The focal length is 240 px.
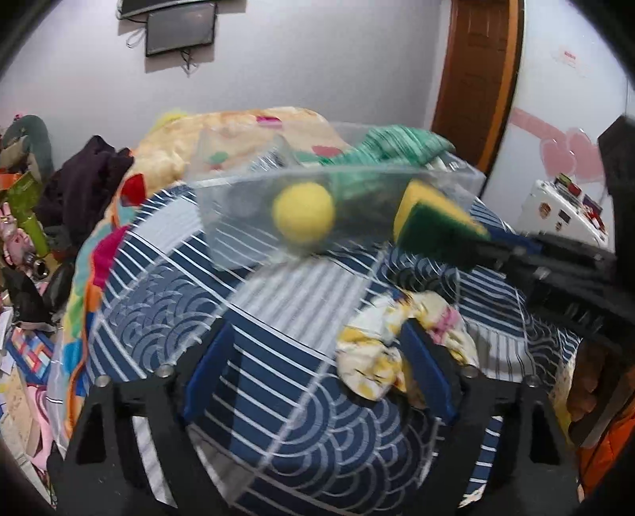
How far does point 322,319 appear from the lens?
15.0cm

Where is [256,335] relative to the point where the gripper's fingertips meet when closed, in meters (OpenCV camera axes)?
(-0.036, 0.012, 0.006)

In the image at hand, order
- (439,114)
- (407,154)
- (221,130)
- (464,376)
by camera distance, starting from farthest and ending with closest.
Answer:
(439,114) > (221,130) > (407,154) > (464,376)

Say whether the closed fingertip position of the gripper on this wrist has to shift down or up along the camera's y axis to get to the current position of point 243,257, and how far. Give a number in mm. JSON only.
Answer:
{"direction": "up", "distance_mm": 34}

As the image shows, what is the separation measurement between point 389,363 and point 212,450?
0.326 feet

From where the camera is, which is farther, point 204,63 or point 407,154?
point 204,63

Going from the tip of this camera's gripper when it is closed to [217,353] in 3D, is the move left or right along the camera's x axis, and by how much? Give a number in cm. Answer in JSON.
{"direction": "left", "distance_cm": 4.2}

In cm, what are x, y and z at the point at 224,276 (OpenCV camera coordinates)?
(-6.7, 1.4, 16.5)

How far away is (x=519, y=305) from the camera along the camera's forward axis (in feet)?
0.545

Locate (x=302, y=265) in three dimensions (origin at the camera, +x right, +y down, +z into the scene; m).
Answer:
(-0.012, 0.007, 0.182)

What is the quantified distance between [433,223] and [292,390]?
12.2cm

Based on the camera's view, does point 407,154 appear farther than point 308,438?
Yes

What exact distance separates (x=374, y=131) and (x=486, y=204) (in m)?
1.335

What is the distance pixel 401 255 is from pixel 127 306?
0.224 meters

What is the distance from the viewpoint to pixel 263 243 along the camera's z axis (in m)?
0.164

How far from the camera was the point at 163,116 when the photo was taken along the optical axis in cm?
103.9

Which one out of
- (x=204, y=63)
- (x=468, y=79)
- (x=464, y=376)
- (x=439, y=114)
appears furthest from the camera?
(x=439, y=114)

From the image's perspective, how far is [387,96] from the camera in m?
1.619

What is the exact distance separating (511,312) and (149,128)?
1666mm

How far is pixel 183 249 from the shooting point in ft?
0.586

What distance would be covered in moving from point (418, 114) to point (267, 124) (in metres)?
2.229

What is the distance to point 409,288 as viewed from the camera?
176 millimetres

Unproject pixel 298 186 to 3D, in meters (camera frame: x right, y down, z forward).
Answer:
(-0.012, -0.042, 0.142)

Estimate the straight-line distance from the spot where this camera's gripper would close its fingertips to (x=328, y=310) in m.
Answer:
0.025

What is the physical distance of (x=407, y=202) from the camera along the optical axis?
0.135 meters

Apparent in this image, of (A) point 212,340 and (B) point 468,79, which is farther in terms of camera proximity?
(B) point 468,79

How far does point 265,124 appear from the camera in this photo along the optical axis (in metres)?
0.244
